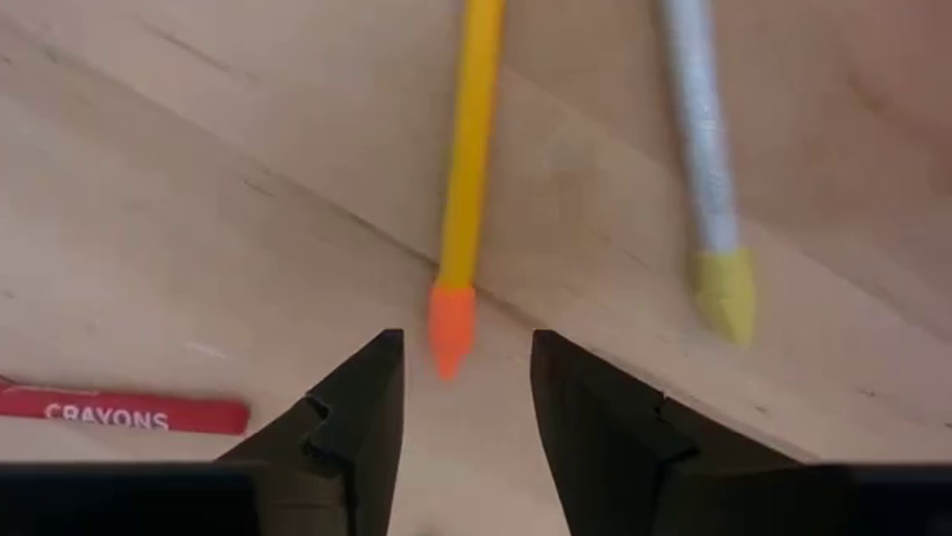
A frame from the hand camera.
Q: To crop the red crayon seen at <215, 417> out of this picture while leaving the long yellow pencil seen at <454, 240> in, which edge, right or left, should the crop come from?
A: left
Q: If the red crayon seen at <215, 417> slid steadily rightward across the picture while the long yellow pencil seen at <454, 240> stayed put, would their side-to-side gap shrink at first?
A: yes
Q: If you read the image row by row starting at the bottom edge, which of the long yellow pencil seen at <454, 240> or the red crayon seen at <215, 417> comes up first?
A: the red crayon
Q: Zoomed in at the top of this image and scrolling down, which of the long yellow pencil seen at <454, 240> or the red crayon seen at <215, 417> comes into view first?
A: the long yellow pencil
